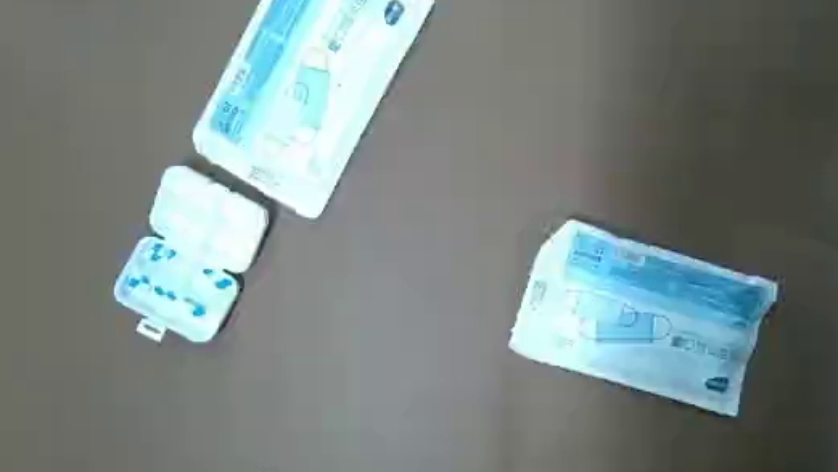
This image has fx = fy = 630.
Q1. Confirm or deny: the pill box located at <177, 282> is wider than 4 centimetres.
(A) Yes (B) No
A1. (A)

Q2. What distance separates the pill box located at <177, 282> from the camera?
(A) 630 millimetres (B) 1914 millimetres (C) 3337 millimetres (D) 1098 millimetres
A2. (A)

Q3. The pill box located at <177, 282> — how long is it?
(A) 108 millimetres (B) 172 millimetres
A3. (B)

